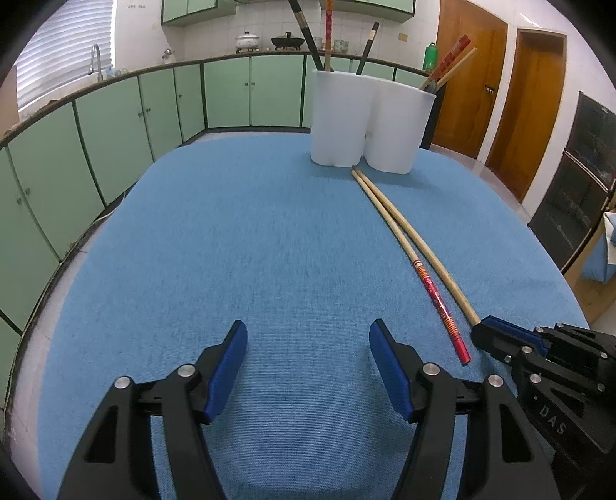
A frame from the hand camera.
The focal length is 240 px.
[INFO] the spot at (447, 242) camera range: 19.8 centimetres
[INFO] estimated depth of the spot at (238, 177): 25.0 centimetres
[INFO] distance to the spot at (164, 195) minus distance to the spot at (285, 456): 13.8 centimetres
[INFO] depth at the spot at (256, 125): 184.1 centimetres
[INFO] depth at the spot at (384, 252): 18.1 centimetres
[INFO] the spot at (384, 252) ↔ the spot at (256, 125) distance: 212.3 centimetres
[INFO] the spot at (431, 104) depth estimate: 20.9 centimetres
